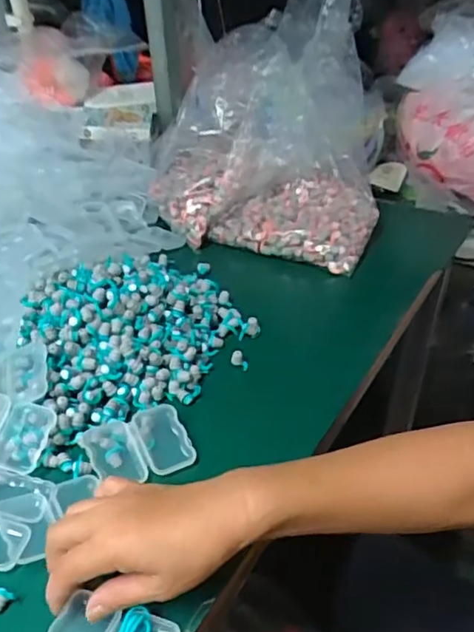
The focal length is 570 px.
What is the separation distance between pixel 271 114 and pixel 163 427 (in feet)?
1.419

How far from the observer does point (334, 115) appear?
755 millimetres

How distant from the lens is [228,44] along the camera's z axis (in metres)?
0.828

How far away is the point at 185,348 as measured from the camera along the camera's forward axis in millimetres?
535

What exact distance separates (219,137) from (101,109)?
30.2 centimetres

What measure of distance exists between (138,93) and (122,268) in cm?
53.4

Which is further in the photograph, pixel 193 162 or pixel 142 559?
pixel 193 162

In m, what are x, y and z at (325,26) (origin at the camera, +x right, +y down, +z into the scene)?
(0.095, -0.296, 0.690)

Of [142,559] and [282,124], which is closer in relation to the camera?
[142,559]

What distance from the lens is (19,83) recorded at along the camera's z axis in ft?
2.963

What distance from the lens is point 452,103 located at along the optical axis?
0.856m

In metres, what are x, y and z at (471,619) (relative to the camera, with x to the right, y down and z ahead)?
(0.217, 0.278, 0.478)

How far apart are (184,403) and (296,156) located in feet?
1.277

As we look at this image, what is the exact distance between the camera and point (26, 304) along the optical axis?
21.61 inches

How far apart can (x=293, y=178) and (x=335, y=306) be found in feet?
0.671

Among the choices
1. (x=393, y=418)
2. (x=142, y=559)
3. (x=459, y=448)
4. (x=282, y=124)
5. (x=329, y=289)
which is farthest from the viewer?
(x=393, y=418)

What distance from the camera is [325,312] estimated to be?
24.80 inches

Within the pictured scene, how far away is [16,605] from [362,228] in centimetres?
54.7

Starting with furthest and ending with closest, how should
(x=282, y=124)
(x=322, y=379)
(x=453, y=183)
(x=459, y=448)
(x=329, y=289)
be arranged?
(x=453, y=183) > (x=282, y=124) > (x=329, y=289) > (x=322, y=379) > (x=459, y=448)

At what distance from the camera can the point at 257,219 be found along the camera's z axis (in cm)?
73.2

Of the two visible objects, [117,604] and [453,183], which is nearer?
[117,604]

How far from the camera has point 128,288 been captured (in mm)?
539

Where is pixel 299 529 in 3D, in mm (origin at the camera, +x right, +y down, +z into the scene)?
(39, 134, 340)
